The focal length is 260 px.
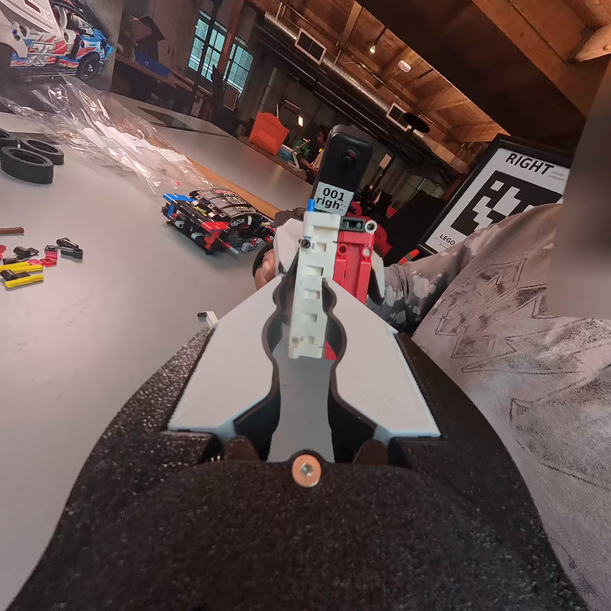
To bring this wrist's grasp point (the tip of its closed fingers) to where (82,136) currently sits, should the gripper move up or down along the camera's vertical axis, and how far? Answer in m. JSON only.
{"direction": "up", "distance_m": 0.276}

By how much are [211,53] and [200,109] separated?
4.022 feet

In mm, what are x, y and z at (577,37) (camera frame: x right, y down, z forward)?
(3044, -2998, 2870)

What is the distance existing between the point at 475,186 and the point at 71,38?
0.851 m

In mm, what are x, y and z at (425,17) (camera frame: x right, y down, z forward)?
(1306, -3139, 2795)

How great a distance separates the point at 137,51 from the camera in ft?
8.255

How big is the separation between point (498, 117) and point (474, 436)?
4755mm

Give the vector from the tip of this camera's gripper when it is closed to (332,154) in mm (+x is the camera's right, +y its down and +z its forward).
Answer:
(26, -128, 90)

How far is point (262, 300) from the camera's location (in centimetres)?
11.2

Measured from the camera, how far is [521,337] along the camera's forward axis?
9.09 inches

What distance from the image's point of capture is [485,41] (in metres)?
2.901

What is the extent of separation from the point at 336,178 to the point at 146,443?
0.265m

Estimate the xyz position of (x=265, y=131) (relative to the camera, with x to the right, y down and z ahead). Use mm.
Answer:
(-382, -1679, 2474)

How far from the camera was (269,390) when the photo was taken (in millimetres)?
73

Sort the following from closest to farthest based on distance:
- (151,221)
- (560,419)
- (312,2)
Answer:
(560,419) → (151,221) → (312,2)

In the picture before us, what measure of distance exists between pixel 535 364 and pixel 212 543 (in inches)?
10.47

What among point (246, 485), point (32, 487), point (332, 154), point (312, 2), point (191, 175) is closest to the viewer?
point (246, 485)

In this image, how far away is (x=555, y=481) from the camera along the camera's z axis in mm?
173

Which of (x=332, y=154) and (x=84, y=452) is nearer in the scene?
(x=84, y=452)

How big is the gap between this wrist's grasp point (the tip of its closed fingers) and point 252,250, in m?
0.356

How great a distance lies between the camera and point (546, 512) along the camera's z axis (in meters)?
0.170

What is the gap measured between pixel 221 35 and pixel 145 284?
6323mm

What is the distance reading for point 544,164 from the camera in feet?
1.787

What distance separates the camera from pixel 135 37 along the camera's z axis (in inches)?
95.49

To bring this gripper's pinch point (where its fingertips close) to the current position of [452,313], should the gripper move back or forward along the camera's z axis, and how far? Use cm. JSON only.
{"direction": "forward", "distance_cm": 16.6}

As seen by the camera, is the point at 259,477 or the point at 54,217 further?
the point at 54,217

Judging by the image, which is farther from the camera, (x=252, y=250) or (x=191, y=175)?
(x=191, y=175)
